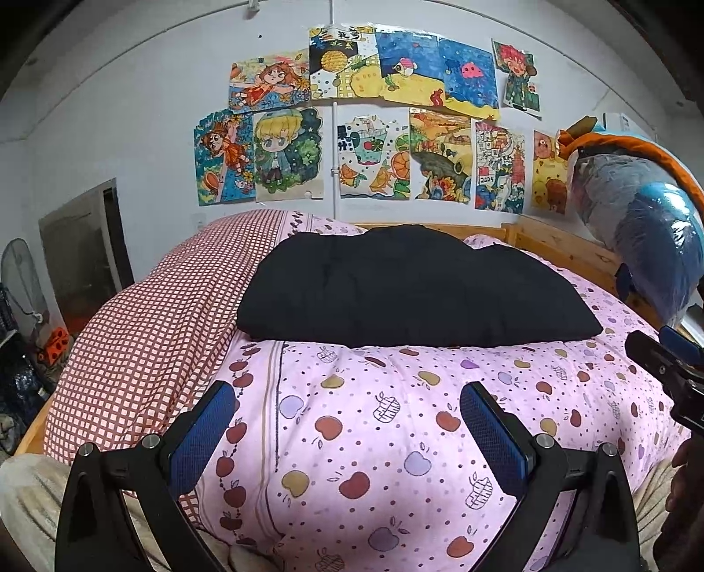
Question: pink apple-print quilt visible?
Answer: Yes

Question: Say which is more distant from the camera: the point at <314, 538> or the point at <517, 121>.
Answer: The point at <517, 121>

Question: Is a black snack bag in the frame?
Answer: No

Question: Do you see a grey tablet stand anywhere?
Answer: No

